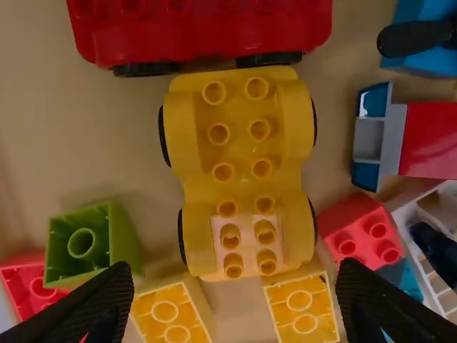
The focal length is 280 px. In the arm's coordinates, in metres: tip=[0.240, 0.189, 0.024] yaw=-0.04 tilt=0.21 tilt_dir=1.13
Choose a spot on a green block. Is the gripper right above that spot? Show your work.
Green block: at (89, 239)
Going straight down, the gripper lands at: (230, 237)
Offset right in the picture ~ -0.067 m
Offset up in the picture ~ -0.008 m
Picture right, in the arm's axes = (cos(yaw), sin(yaw)) = (cos(-0.04), sin(-0.04)) = (0.999, -0.040)
Picture up, in the arm's axes = (-sin(yaw), cos(yaw)) = (0.040, 0.999)
Move = offset right * picture right + offset up * picture up = -0.067 * (0.999, -0.040) + (-0.008) * (0.040, 0.999) = (-0.067, -0.005) m
Goal = tip + move = (0.240, 0.189) + (-0.067, -0.005) = (0.173, 0.184) m
Length of the move = sqrt((-0.067)**2 + (-0.005)**2) = 0.067 m
Lined up (within 0.02 m)? 0.067 >= 0.02, so no
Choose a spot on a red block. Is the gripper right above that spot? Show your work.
Red block: at (355, 229)
Going straight down, the gripper lands at: (230, 237)
Offset right in the picture ~ 0.061 m
Offset up in the picture ~ -0.004 m
Picture right, in the arm's axes = (cos(yaw), sin(yaw)) = (cos(-0.04), sin(-0.04)) = (0.999, -0.040)
Picture up, in the arm's axes = (-sin(yaw), cos(yaw)) = (0.040, 0.999)
Move = offset right * picture right + offset up * picture up = 0.061 * (0.999, -0.040) + (-0.004) * (0.040, 0.999) = (0.061, -0.006) m
Goal = tip + move = (0.240, 0.189) + (0.061, -0.006) = (0.301, 0.183) m
Length of the move = sqrt(0.061**2 + (-0.006)**2) = 0.061 m
Lined up (within 0.02 m)? 0.061 >= 0.02, so no
